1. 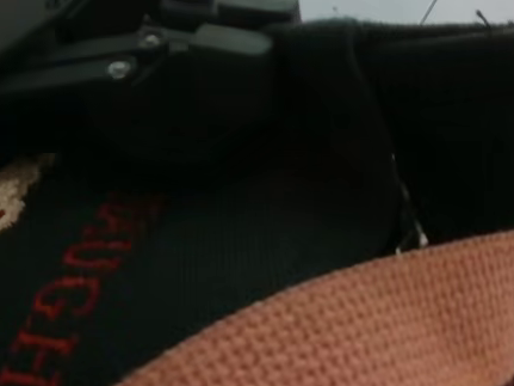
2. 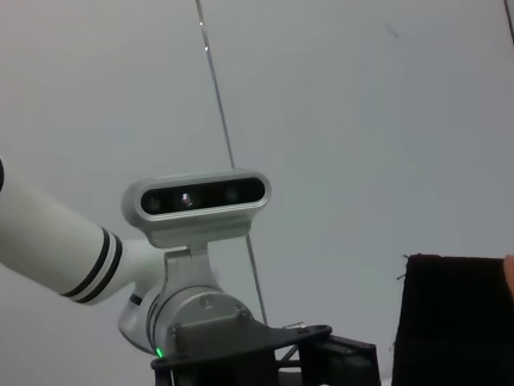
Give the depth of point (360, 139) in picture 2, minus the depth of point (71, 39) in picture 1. 79.3 cm
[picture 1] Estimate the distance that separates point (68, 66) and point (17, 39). 1.0 cm
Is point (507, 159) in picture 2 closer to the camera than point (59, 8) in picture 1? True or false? False
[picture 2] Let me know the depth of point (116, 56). 89.5 cm
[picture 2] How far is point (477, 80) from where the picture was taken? 97.1 cm
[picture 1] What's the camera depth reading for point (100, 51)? 14.1 cm
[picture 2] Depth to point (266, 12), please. 92.0 cm
